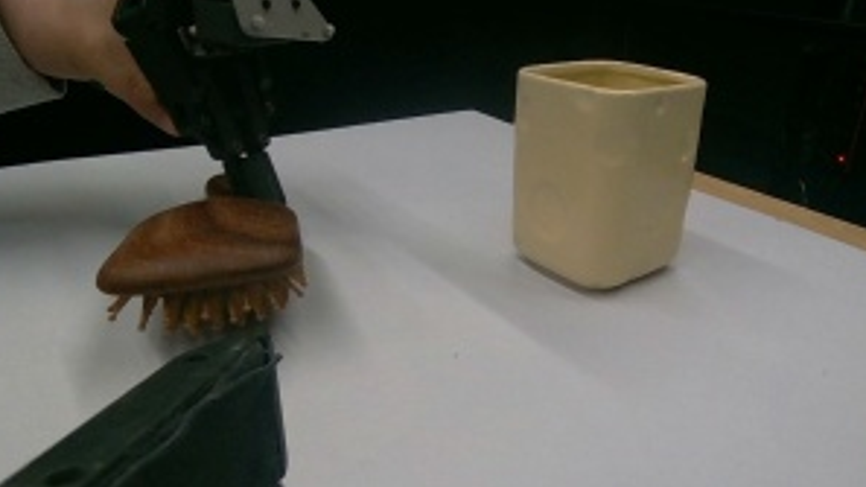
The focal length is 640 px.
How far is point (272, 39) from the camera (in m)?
0.325
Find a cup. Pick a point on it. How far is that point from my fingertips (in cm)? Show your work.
Where the fingertips would meet: at (580, 348), depth: about 11.2 cm
Cup: at (610, 115), depth: about 30.3 cm
Forward = object depth - fingertip depth = 30.3 - 11.2 = 19.1 cm
Right of the fingertips: about 3.0 cm
Down from the fingertips: about -10.0 cm
Straight-line distance = sqrt(forward^2 + right^2 + down^2) = sqrt(19.1^2 + 3.0^2 + (-10.0)^2) = 21.8 cm
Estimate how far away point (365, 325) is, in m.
0.318
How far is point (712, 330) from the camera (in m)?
0.330
